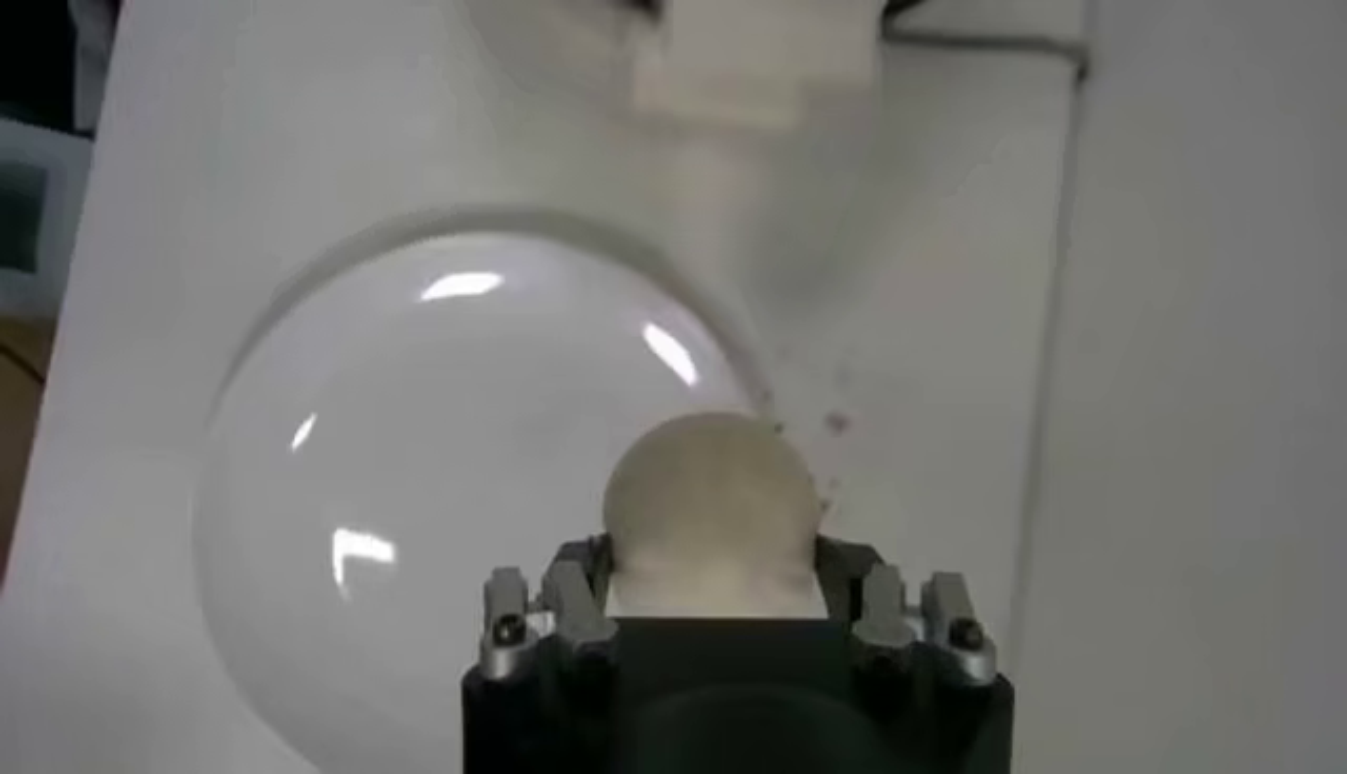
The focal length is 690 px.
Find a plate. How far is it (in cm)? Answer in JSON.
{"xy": [424, 484], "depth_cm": 39.4}
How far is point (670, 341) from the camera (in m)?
0.41
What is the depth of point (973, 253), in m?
0.47
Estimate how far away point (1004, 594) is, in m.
0.47
